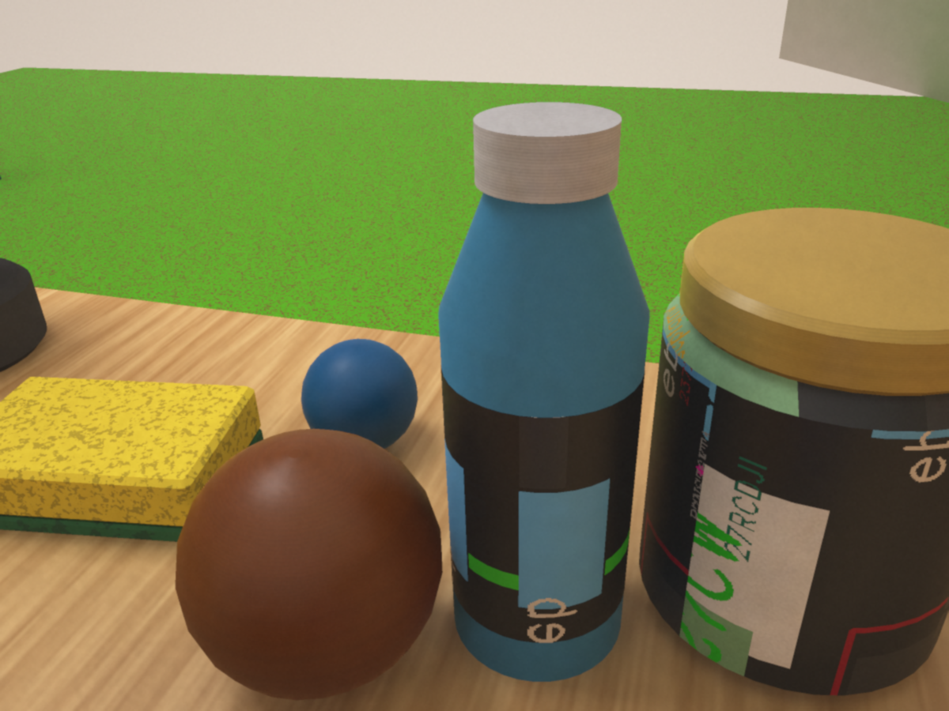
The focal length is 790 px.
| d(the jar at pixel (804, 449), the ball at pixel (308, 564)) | 108 mm. |
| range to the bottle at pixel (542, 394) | 165 mm. |
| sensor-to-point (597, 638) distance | 208 mm. |
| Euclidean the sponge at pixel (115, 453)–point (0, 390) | 125 mm. |
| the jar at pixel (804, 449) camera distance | 166 mm. |
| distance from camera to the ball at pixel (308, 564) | 172 mm. |
